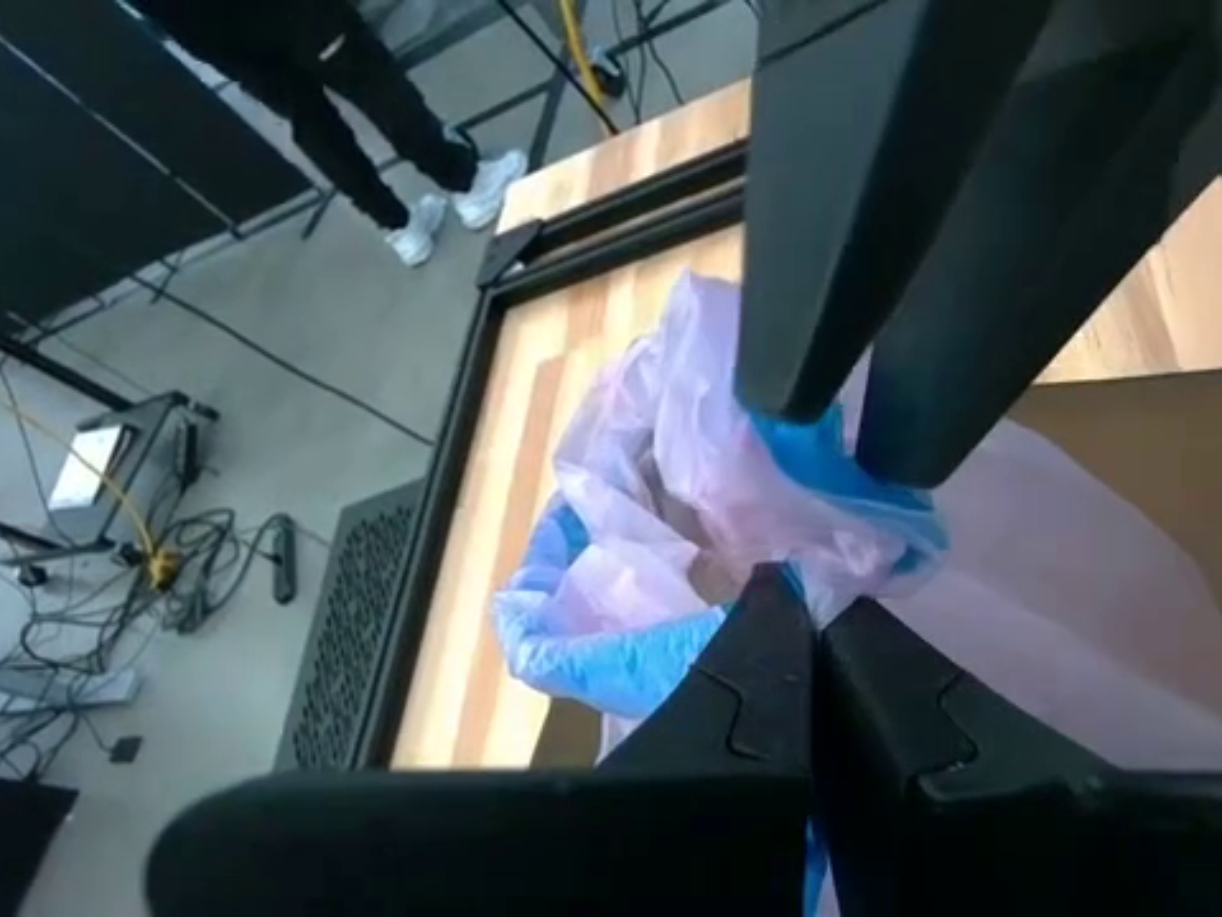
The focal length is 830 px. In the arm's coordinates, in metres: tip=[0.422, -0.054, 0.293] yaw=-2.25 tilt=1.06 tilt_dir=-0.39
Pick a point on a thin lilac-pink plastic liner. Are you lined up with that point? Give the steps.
Thin lilac-pink plastic liner: at (678, 485)
Spot straight below the gripper: (1098, 913)
Offset right in the image ≈ -0.017 m
Offset up in the image ≈ 0.020 m
Image right, in the arm's axes = (cos(yaw), sin(yaw)) = (cos(-2.25), sin(-2.25)) = (-0.628, -0.778)
Image up, in the arm's axes = (-sin(yaw), cos(yaw)) = (0.778, -0.628)
Move = offset right × image right + offset up × image up = -0.017 × (-0.628, -0.778) + 0.020 × (0.778, -0.628) = (0.026, 0.001) m
New position = tip + move = (0.422, -0.054) + (0.026, 0.001) = (0.448, -0.053) m
Length of the move = √(0.026² + 0.001²) = 0.026 m
Lined up (within 0.02 m)? 0.026 ≥ 0.02, so no
